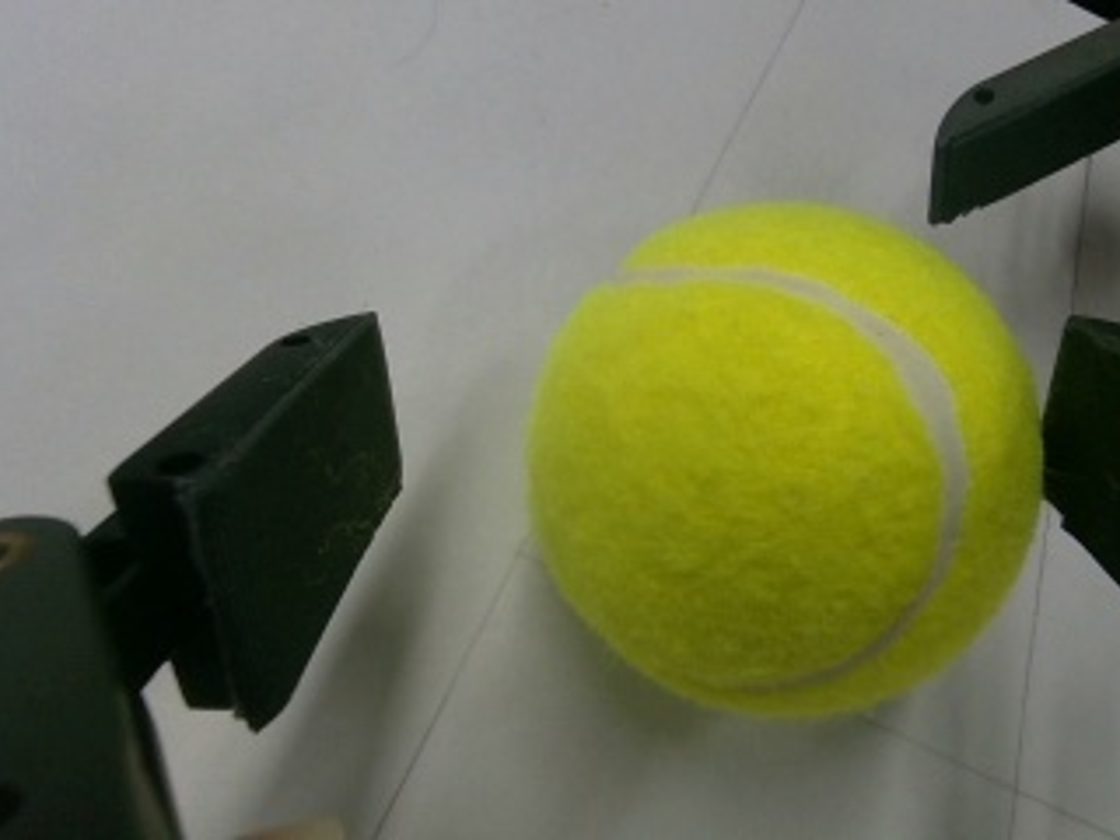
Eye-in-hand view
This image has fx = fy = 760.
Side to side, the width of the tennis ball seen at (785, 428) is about 2.1 inches.
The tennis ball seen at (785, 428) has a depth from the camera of 2.8 inches.
